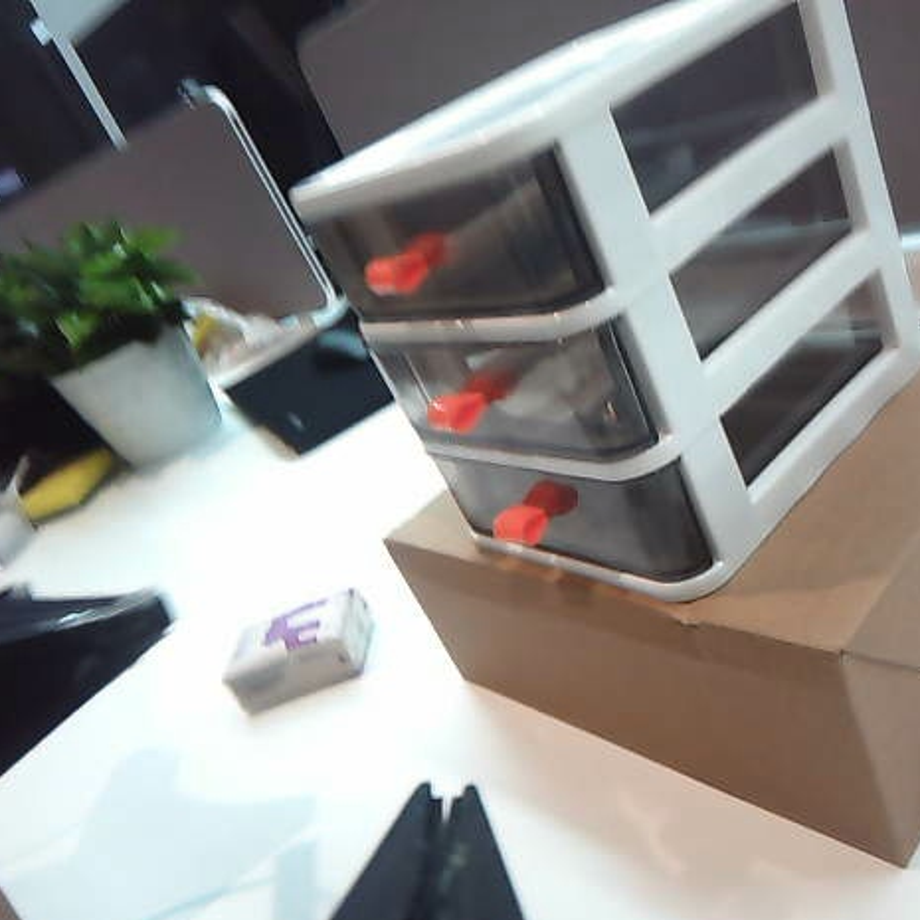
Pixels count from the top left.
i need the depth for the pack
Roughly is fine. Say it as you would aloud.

Forty-nine centimetres.

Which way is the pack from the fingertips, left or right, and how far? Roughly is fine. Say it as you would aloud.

Left: thirteen centimetres.

